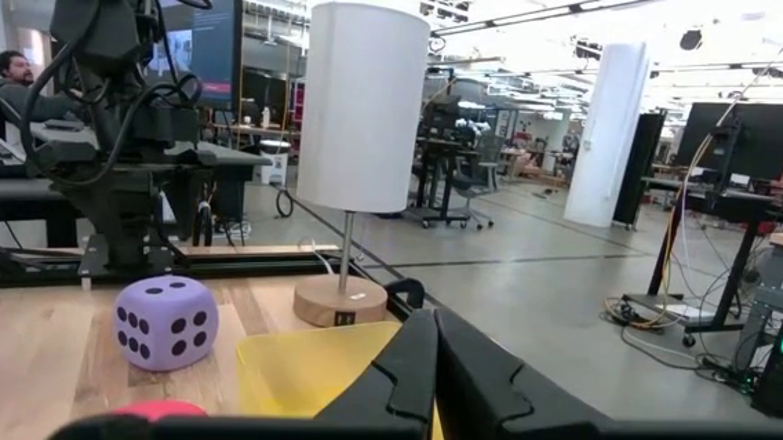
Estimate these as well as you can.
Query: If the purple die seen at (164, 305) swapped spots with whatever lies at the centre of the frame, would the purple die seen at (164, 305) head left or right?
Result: right
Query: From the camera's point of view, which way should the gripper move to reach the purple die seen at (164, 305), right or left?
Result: left
